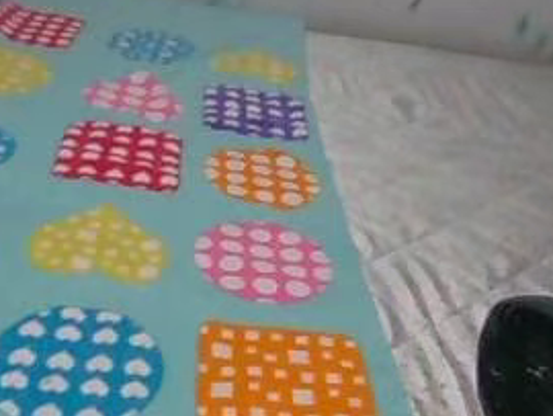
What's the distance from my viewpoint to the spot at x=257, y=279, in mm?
741
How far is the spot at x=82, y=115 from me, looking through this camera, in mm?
948
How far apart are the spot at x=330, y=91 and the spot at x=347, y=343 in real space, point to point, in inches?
22.4
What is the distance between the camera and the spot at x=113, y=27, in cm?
121.3
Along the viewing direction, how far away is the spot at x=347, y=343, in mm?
685
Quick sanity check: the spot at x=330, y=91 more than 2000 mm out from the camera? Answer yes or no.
no
